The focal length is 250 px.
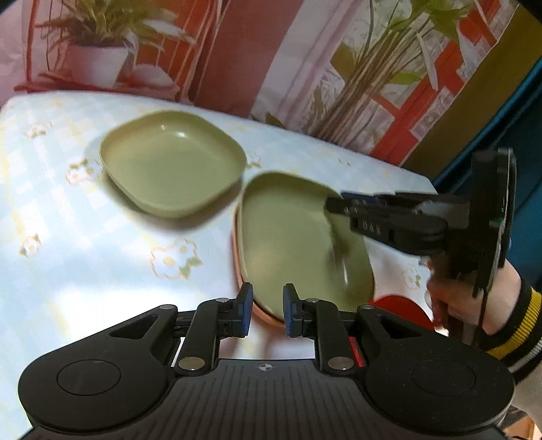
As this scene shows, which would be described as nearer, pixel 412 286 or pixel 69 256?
pixel 69 256

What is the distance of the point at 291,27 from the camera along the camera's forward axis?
1.047 ft

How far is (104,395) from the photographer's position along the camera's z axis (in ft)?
0.133

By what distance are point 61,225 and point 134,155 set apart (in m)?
0.114

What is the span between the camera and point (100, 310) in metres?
0.161

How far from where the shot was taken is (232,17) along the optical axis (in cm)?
30.0

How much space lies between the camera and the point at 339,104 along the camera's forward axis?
0.443 metres

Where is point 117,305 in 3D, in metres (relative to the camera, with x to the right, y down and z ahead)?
(-0.118, 0.061, 0.170)

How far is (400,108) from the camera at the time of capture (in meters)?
0.437

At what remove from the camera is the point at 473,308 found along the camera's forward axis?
13.7 cm

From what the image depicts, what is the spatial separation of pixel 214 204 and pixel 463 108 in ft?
2.207

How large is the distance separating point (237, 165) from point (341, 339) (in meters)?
0.235

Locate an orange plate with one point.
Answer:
(265, 317)

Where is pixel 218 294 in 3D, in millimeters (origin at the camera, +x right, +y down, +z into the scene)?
(-41, 56, 209)

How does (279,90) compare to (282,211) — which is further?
(279,90)

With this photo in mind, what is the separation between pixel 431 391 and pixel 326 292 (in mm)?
201

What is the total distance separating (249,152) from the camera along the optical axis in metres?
0.338

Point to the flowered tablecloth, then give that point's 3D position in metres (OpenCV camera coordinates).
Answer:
(67,243), at (-0.177, 0.013, 0.176)

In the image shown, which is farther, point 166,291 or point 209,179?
point 209,179
